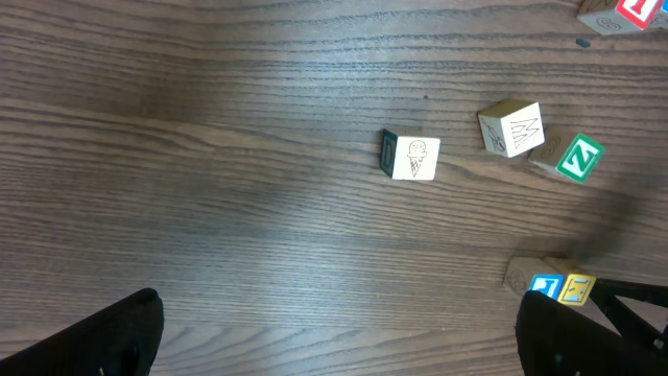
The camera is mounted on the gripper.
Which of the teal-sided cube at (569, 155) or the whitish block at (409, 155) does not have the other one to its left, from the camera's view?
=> the whitish block
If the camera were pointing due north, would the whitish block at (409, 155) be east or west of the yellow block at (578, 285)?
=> west
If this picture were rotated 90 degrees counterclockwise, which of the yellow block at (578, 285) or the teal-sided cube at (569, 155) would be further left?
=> the teal-sided cube
